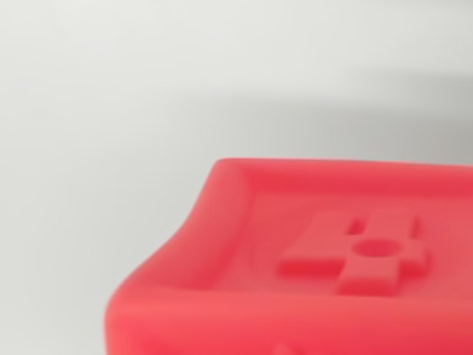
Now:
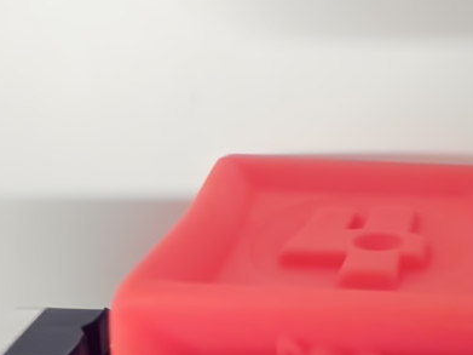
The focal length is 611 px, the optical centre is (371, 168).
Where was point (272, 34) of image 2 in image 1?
[404, 107]
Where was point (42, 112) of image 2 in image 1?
[286, 132]
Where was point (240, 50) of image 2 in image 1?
[387, 113]
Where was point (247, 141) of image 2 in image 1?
[383, 157]
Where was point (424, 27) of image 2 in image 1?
out of view
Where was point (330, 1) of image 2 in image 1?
[434, 95]
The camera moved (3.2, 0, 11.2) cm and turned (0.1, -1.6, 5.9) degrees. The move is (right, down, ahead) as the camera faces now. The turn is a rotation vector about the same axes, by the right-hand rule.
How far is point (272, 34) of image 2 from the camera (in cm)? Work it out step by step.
In image 1: (404, 107)
Lens distortion: small
Corrected for the turn = (404, 107) rotated by (-0.1, 1.6, -5.9) degrees = (415, 104)
Parallax in x = 415 - 272 = 143 px
Pixels from centre = 415 - 371 = 44 px
Depth = (focal length * move right - pixels from centre * move ahead) / parallax = (611 * 3.2 - 44 * 11.2) / 143 = (1955.2 - 492.8) / 143 = 1462.4 / 143 = 10.2 cm
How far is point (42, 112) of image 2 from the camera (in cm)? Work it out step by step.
In image 1: (286, 132)
Lens distortion: small
Corrected for the turn = (286, 132) rotated by (-0.1, 1.6, -5.9) degrees = (300, 141)
Parallax in x = 300 - 42 = 258 px
Pixels from centre = 300 - 371 = -71 px
Depth = (focal length * move right - pixels from centre * move ahead) / parallax = (611 * 3.2 - (-71) * 11.2) / 258 = (1955.2 - (-795.2)) / 258 = 2750.4 / 258 = 10.7 cm
